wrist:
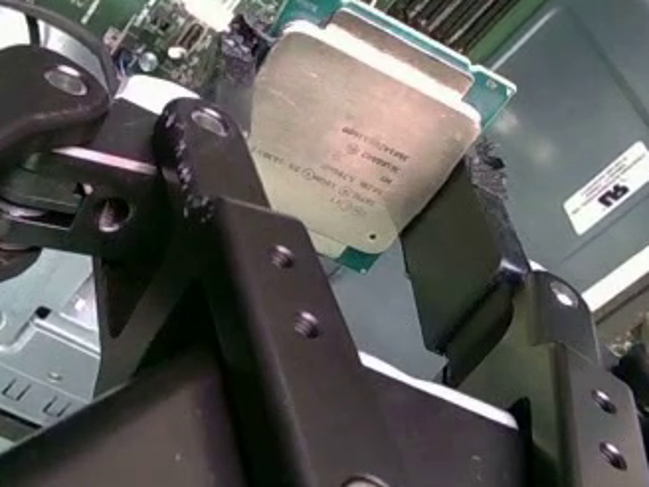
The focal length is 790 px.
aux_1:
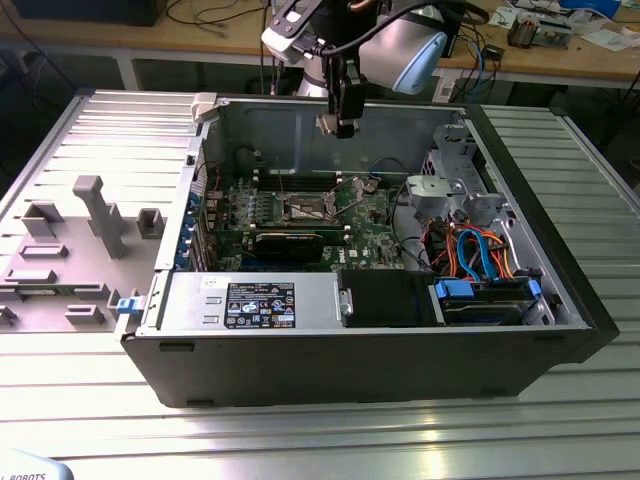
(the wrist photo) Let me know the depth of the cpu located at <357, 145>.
Approximately 0.146 m.
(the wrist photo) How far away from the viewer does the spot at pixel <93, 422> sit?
Roughly 0.069 m from the viewpoint.
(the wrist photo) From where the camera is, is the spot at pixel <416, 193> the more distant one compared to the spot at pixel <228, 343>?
Yes.
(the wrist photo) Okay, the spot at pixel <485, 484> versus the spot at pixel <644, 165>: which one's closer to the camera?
Should be the spot at pixel <485, 484>.
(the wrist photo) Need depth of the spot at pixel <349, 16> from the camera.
I'd estimate 0.139 m.
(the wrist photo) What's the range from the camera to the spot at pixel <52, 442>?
About 0.066 m.
